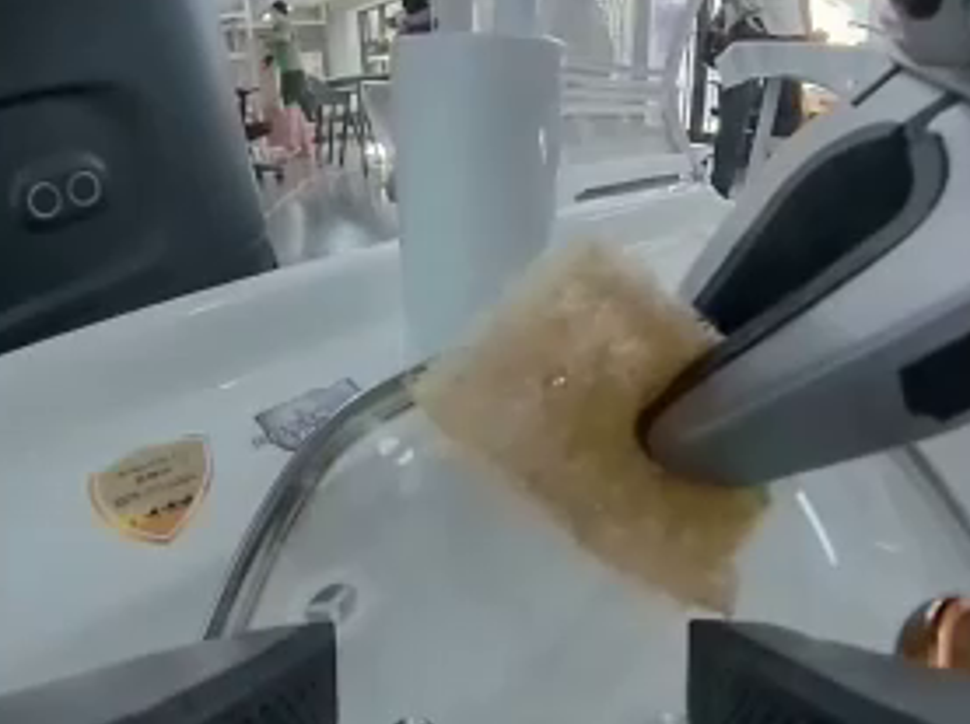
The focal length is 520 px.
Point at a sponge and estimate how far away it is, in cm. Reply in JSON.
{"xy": [548, 393], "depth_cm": 12.1}
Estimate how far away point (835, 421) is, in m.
0.105
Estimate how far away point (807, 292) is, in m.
0.112
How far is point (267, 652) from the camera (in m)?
0.055
